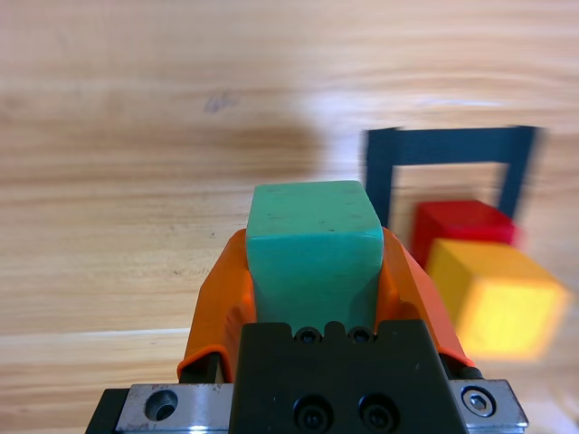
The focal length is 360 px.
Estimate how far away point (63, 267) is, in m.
0.217
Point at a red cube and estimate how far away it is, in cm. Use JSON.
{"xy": [469, 221], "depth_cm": 18.5}
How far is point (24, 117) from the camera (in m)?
0.181
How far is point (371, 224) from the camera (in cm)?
10.4
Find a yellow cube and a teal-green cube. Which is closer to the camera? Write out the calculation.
Yellow cube: pixel (505, 305), depth: about 14.6 cm
Teal-green cube: pixel (314, 235), depth: about 10.1 cm
Comparison: 10.1 < 14.6
Answer: teal-green cube
